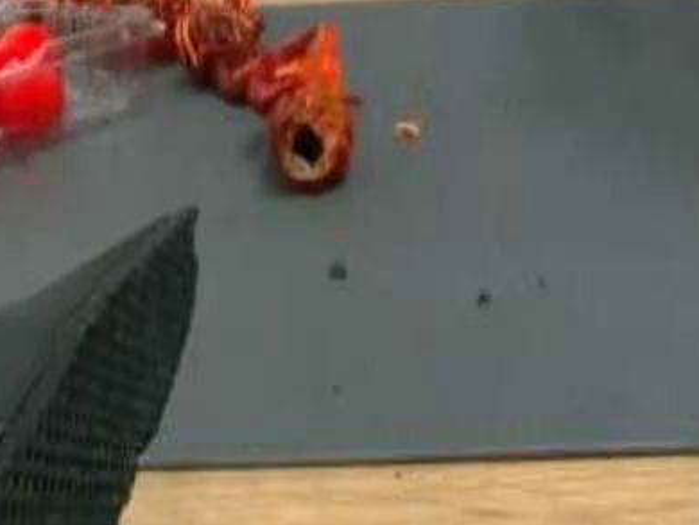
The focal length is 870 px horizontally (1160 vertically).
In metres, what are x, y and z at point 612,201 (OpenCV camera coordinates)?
(0.084, -0.014, 0.267)

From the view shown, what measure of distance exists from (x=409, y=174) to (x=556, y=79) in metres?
0.106

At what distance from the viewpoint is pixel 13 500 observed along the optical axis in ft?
0.273

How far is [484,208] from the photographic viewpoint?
27.5 cm

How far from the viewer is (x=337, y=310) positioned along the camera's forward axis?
9.30 inches

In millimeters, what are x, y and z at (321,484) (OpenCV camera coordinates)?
(-5, 33, 177)

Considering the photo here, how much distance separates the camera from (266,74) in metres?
0.345

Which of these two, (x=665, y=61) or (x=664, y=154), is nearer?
(x=664, y=154)

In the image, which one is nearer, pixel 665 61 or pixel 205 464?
pixel 205 464

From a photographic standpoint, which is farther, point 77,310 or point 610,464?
point 610,464

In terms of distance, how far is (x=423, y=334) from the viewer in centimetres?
22.0

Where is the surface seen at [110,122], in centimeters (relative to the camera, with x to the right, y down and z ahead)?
(-10.1, -4.6, 39.3)

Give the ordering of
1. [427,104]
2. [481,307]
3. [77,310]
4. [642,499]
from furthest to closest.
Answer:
[427,104]
[481,307]
[642,499]
[77,310]

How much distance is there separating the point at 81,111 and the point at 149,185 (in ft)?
0.258

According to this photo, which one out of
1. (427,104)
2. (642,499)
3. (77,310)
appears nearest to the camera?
(77,310)

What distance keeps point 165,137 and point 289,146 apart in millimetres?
89

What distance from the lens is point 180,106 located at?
1.303ft

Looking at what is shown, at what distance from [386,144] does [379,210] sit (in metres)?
0.053

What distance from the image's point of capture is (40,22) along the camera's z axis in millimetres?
442

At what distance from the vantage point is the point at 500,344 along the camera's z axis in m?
0.209

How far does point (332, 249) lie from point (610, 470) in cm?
11.7

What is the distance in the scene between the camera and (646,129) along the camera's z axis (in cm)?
31.1

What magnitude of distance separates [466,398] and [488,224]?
0.080m
